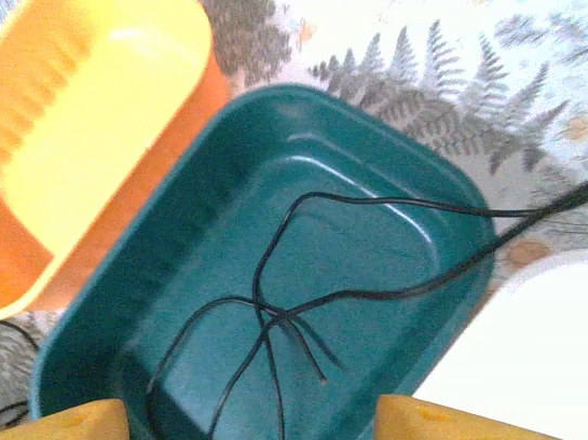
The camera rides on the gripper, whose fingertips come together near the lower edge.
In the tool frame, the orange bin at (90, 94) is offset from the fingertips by 12.7 cm left, 4.9 cm up and 29.9 cm forward.
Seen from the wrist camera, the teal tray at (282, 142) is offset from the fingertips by 2.4 cm right.
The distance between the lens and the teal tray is 27.5 cm.
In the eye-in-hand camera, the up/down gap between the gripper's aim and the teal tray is 2.4 cm up.
